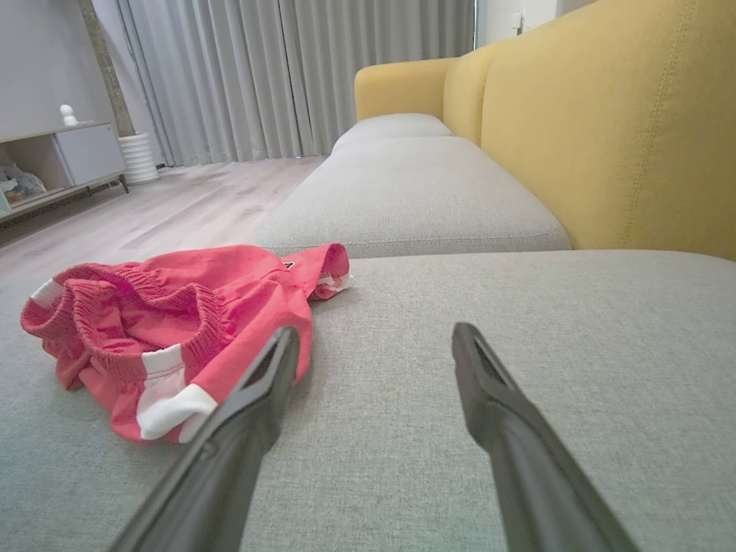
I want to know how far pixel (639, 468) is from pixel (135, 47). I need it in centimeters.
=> 436.7
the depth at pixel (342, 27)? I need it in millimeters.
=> 3222
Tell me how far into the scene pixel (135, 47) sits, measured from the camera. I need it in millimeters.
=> 3365
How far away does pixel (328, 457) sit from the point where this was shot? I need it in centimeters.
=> 19.5
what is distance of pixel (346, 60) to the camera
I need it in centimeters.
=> 331.3
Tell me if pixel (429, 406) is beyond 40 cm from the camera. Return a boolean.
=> False
